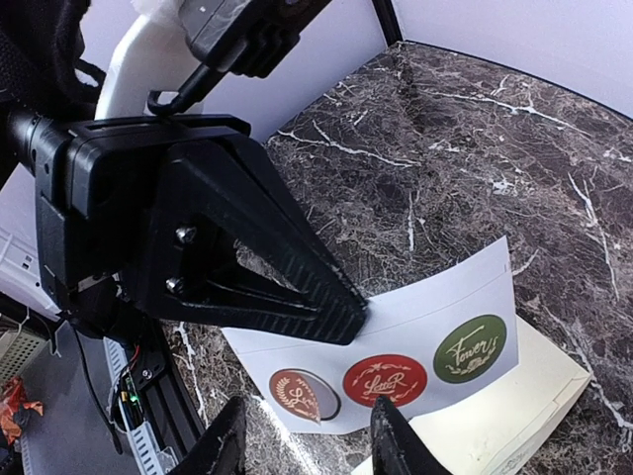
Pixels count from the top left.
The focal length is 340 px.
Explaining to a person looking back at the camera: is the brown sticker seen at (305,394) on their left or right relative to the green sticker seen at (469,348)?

Right.

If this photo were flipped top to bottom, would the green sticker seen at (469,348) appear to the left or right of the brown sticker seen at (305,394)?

Right.

